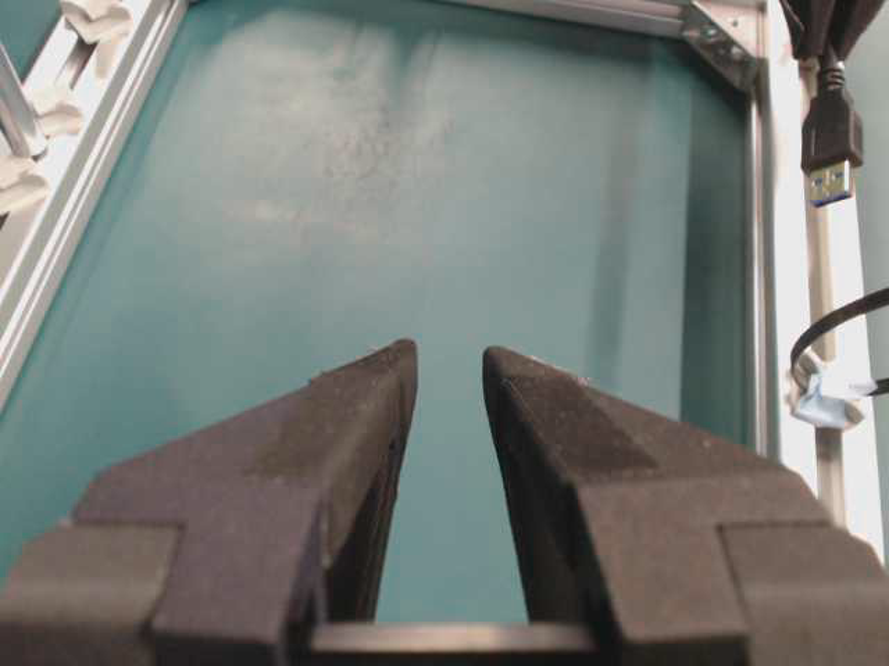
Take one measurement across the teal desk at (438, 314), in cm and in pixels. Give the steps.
Real size: about 24.4 cm
Edge pixels: (70, 272), (743, 349)
Size in the image = sqrt((743 - 70)^2 + (349 - 272)^2) = 677 px
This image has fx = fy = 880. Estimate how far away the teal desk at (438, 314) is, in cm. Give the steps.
Distance from the camera = focal length * real size / size in the image = 880 * 24.4 / 677 = 31.7 cm
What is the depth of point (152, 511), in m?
0.075
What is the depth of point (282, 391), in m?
0.299
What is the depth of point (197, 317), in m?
0.311
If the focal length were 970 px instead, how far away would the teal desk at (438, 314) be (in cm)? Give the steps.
Distance from the camera = focal length * real size / size in the image = 970 * 24.4 / 677 = 35.0 cm
